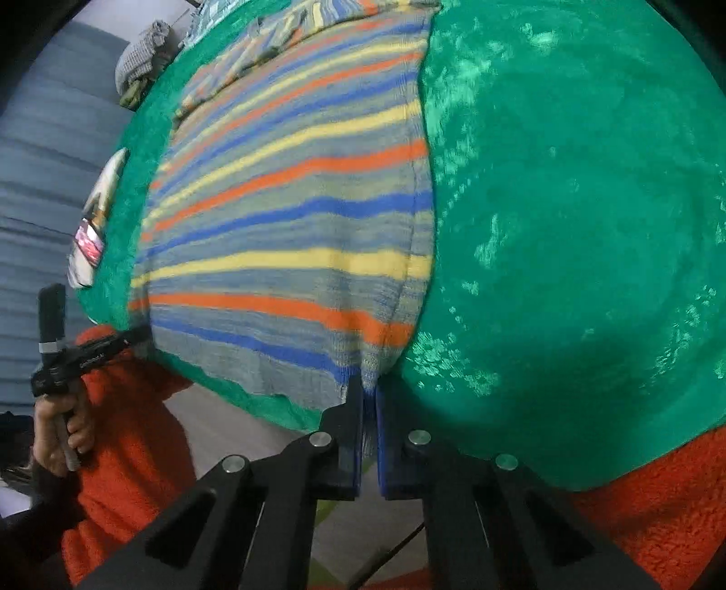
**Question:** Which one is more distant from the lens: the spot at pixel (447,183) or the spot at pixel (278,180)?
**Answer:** spot at pixel (278,180)

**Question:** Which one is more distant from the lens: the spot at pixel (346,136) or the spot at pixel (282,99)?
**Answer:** spot at pixel (282,99)

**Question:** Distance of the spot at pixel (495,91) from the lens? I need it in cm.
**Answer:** 10.1

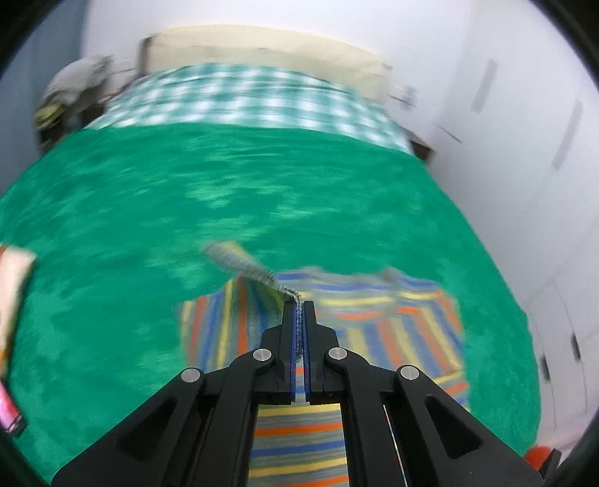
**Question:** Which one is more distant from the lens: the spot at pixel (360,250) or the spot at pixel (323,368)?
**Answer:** spot at pixel (360,250)

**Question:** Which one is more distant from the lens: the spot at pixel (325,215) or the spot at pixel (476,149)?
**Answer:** spot at pixel (476,149)

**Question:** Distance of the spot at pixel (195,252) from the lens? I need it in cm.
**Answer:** 35.1

